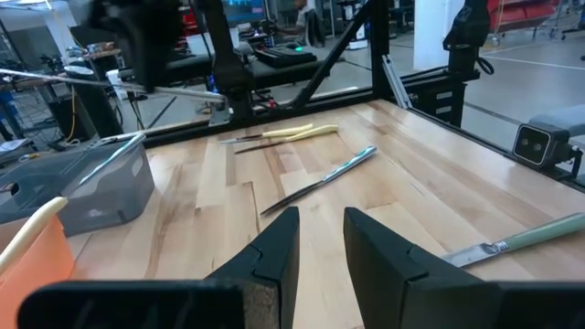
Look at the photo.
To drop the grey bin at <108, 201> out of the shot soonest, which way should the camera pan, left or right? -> Right
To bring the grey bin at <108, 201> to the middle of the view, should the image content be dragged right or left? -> Right
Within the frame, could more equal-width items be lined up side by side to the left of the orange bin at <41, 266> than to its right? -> No
